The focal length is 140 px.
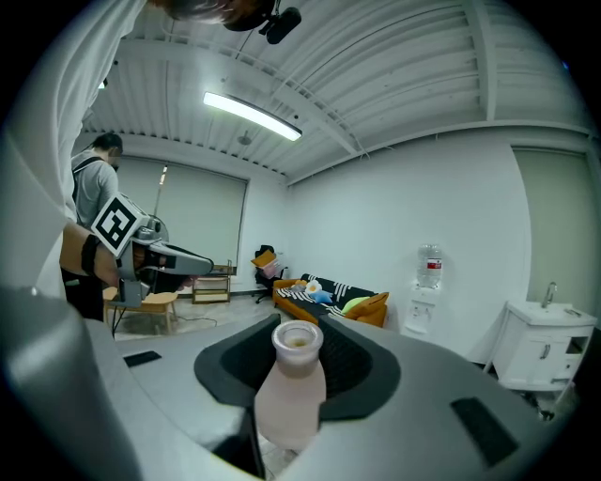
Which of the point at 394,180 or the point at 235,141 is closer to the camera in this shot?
the point at 394,180

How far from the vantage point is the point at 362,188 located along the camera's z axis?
2189 mm

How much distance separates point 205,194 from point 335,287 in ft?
9.911

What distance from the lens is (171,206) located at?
206.0 centimetres

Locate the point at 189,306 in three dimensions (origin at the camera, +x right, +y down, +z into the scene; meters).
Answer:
(-1.803, 1.070, 1.782)

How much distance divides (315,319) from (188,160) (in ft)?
11.467

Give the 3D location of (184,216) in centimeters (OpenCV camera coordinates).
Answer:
(-223.7, -43.5, 222.3)

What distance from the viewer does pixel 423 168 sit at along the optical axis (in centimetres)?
149.1

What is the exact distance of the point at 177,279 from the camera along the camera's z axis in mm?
172

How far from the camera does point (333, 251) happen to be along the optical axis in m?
2.477

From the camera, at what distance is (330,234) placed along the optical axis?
2582mm

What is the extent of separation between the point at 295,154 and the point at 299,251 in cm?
203.7

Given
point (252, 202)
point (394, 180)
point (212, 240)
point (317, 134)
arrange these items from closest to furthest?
point (394, 180) → point (317, 134) → point (212, 240) → point (252, 202)

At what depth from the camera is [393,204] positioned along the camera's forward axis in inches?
70.64

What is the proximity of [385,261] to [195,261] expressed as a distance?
6.951ft

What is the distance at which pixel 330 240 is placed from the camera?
2.569m

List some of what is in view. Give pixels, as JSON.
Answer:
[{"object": "container", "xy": [292, 385]}]

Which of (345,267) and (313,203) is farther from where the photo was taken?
(313,203)
